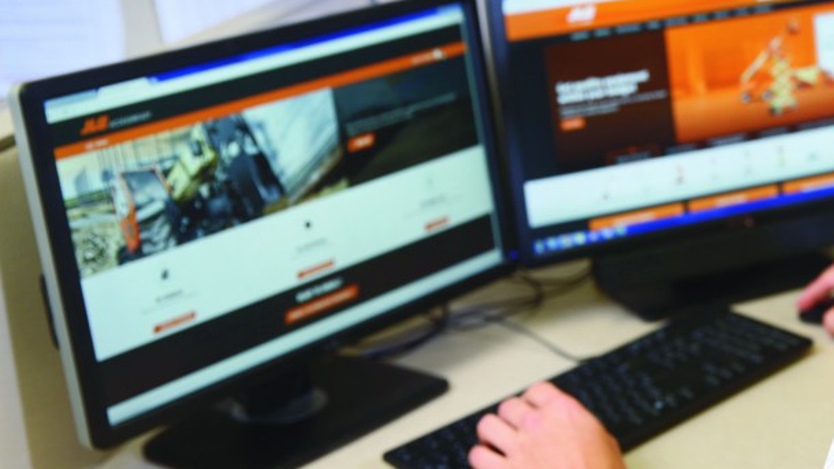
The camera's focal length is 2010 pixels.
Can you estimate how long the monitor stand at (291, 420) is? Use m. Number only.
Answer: 0.3
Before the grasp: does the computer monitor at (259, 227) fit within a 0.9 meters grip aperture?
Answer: Yes.
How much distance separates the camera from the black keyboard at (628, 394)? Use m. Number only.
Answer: 2.0
